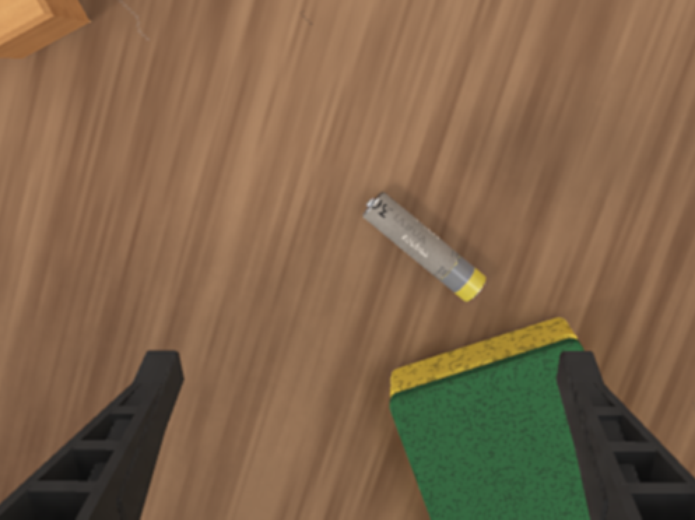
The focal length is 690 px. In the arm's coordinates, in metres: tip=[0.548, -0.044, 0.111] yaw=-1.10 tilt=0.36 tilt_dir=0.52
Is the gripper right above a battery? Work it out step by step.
Battery: at (424, 246)
Spot straight below the gripper: (386, 245)
Offset right in the image ~ 0.012 m
Offset up in the image ~ 0.002 m
Image right, in the arm's axes = (cos(yaw), sin(yaw)) = (cos(-1.10), sin(-1.10)) = (0.454, -0.891)
Image up, in the arm's axes = (-sin(yaw), cos(yaw)) = (0.891, 0.454)
Move = offset right * image right + offset up * image up = 0.012 * (0.454, -0.891) + 0.002 * (0.891, 0.454) = (0.007, -0.010) m
Goal = tip + move = (0.548, -0.044) + (0.007, -0.010) = (0.555, -0.054) m
Length of the move = sqrt(0.007**2 + (-0.010)**2) = 0.012 m
Lined up (within 0.02 m)? 0.012 < 0.02, so yes
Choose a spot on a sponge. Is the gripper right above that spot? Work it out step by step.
Sponge: at (492, 428)
Spot straight below the gripper: (386, 245)
Offset right in the image ~ 0.033 m
Offset up in the image ~ -0.052 m
Image right, in the arm's axes = (cos(yaw), sin(yaw)) = (cos(-1.10), sin(-1.10)) = (0.454, -0.891)
Image up, in the arm's axes = (-sin(yaw), cos(yaw)) = (0.891, 0.454)
Move = offset right * image right + offset up * image up = 0.033 * (0.454, -0.891) + (-0.052) * (0.891, 0.454) = (-0.031, -0.053) m
Goal = tip + move = (0.548, -0.044) + (-0.031, -0.053) = (0.517, -0.097) m
Length of the move = sqrt((-0.031)**2 + (-0.053)**2) = 0.061 m
Lined up (within 0.02 m)? 0.061 >= 0.02, so no
